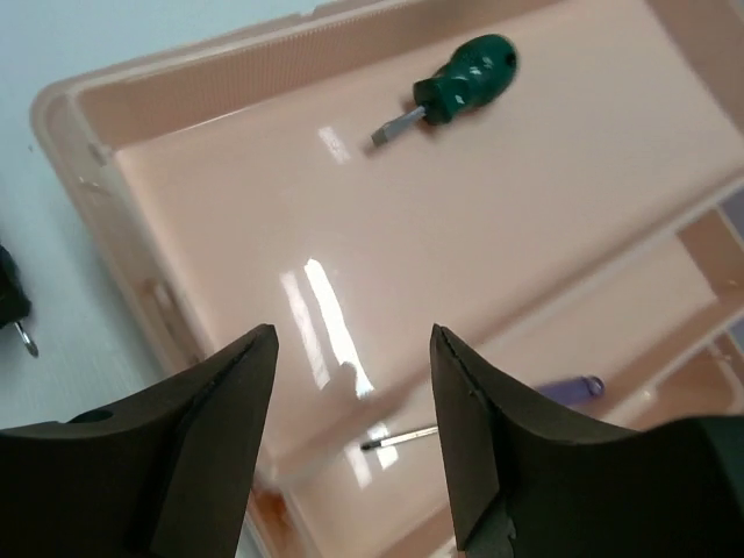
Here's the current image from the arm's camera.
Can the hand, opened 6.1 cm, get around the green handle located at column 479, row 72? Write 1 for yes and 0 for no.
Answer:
1
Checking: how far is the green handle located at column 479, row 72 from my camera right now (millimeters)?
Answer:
246 mm.
